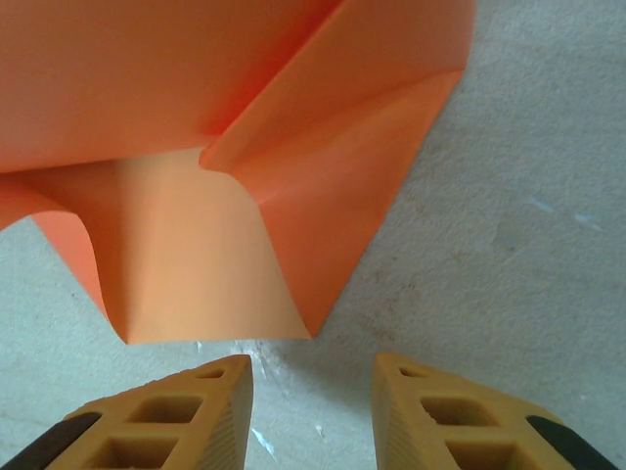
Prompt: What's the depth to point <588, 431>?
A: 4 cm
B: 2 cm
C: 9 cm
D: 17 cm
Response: C

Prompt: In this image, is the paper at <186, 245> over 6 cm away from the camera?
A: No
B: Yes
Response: B

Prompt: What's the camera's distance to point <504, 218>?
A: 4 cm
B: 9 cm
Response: B

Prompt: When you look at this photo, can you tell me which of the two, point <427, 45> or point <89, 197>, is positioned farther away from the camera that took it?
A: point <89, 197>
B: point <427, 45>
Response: A

